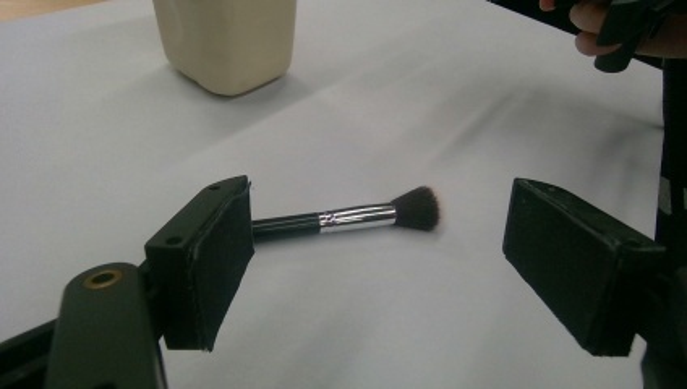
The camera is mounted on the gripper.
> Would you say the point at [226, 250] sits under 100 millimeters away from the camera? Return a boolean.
true
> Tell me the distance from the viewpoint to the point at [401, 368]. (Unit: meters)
Roughly 0.162 meters.
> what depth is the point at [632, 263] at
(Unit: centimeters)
About 6.8 centimeters from the camera.
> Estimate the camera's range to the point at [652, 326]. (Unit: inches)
The camera is 2.6 inches from the point at [652, 326].
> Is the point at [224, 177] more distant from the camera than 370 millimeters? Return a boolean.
false
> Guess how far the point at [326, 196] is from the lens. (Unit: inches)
8.8 inches or so.
